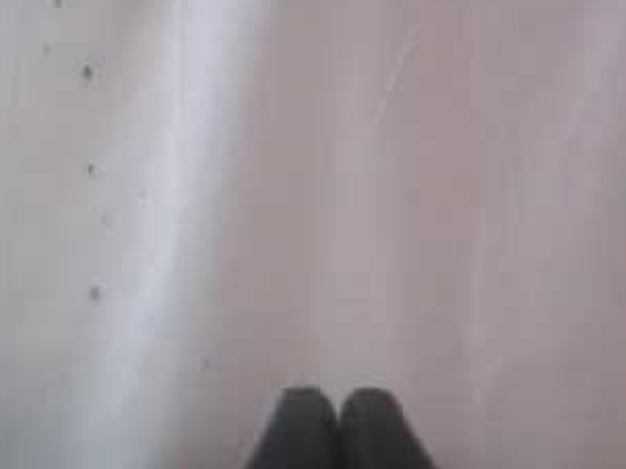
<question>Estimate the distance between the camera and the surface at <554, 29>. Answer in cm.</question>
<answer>77.2 centimetres</answer>
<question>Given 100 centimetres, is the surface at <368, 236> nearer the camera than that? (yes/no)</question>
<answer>yes</answer>
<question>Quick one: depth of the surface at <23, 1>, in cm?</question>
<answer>85.5 centimetres</answer>
